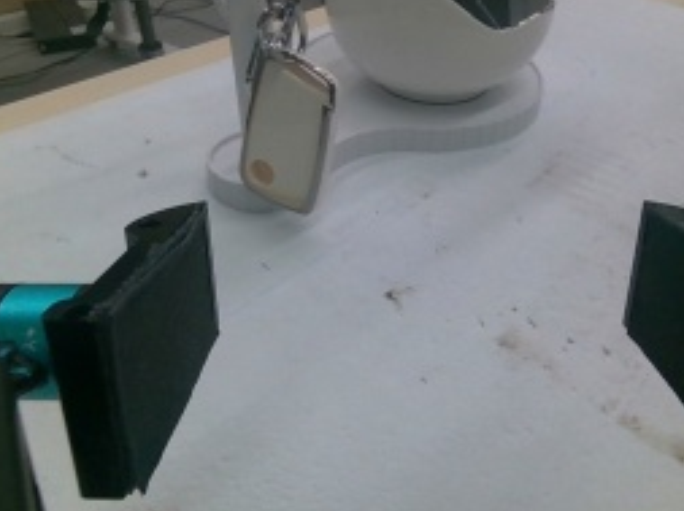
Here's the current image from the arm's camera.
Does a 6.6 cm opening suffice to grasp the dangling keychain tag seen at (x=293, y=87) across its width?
Yes
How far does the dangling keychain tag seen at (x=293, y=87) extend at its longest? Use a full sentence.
Taking its longest dimension, the dangling keychain tag seen at (x=293, y=87) measures about 6.6 cm.
